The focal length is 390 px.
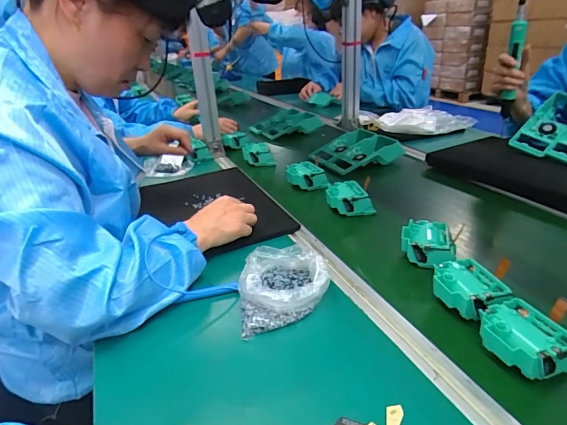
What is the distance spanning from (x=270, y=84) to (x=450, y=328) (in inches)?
76.08

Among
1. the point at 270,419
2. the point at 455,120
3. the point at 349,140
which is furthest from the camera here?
the point at 455,120

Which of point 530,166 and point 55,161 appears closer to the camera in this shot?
point 55,161

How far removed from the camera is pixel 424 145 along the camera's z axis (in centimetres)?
115.8

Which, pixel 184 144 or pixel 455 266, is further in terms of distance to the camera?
pixel 184 144

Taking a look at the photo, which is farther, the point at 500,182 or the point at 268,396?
the point at 500,182

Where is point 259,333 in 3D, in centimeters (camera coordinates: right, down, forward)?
(-2.7, 13.8, 44.9)

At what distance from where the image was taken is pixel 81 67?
546mm

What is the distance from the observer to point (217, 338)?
1.486ft

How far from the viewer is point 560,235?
2.097 feet

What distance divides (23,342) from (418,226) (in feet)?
1.873

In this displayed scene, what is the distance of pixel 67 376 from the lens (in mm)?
545

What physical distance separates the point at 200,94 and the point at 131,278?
0.721 meters

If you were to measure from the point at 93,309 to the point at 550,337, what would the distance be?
464 mm

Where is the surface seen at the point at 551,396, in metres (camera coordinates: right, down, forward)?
(0.254, 0.175, 0.369)

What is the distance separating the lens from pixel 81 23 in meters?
0.515

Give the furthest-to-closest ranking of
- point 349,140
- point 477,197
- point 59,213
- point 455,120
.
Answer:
point 455,120 → point 349,140 → point 477,197 → point 59,213

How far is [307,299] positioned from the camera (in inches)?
18.45

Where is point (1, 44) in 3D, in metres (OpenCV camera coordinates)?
(-0.347, -0.207, 0.491)

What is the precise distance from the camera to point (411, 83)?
154.7 cm

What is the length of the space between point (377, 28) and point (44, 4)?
149.3 cm

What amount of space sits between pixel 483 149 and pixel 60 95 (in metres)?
0.910

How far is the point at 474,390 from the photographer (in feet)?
1.216
